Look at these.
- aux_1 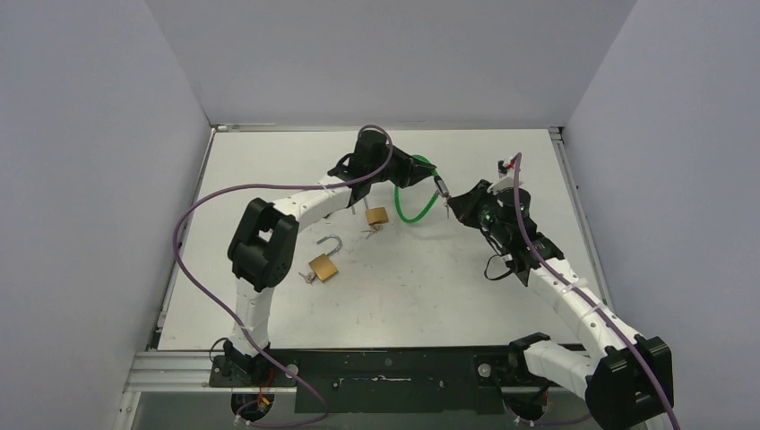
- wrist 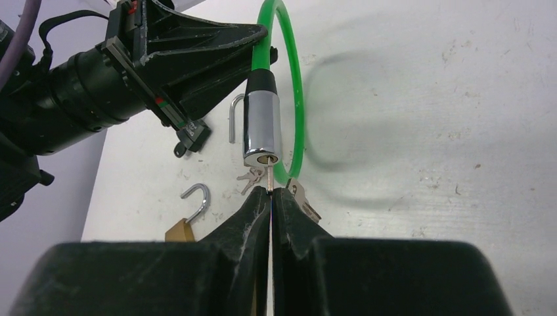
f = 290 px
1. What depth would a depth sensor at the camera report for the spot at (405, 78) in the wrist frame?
32.3 centimeters
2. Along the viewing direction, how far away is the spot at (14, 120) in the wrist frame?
20.2 centimeters
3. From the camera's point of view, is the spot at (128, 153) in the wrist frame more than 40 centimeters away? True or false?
true
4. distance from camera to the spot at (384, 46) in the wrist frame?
34.7 centimeters
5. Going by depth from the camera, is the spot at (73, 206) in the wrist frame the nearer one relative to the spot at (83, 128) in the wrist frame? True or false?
false
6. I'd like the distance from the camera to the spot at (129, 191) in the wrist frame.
60.7 centimeters
